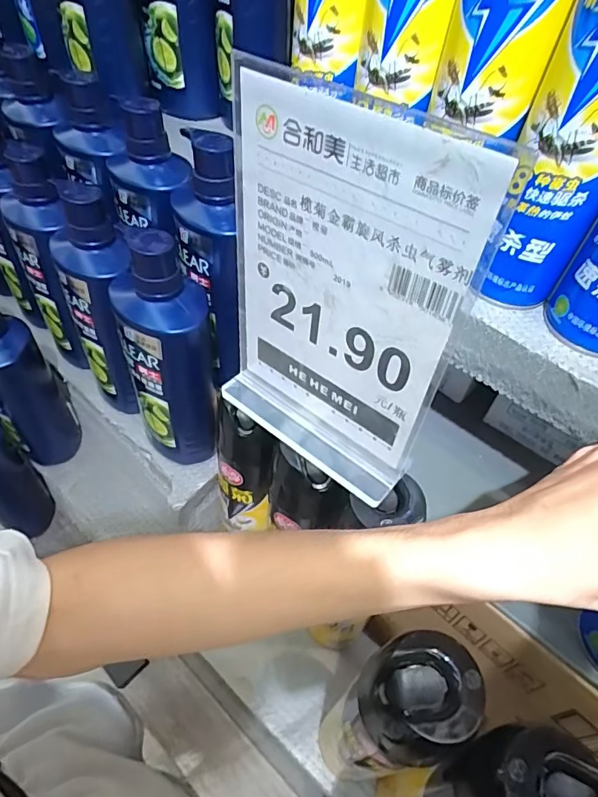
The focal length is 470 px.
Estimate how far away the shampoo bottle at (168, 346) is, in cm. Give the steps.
Edge pixels: (141, 231), (199, 462)
Real span ~ 22.0 cm
Apparent span = sqrt((199 - 141)**2 + (462 - 231)**2) = 238 px
Distance from the camera = focal length * real span / apparent span = 470 * 22.0 / 238 = 43.4 cm
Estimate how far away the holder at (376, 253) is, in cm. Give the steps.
Edge pixels: (472, 130), (344, 489)
Real span ~ 22.3 cm
Apparent span = sqrt((472 - 344)**2 + (489 - 130)**2) = 381 px
Distance from the camera = focal length * real span / apparent span = 470 * 22.3 / 381 = 27.5 cm
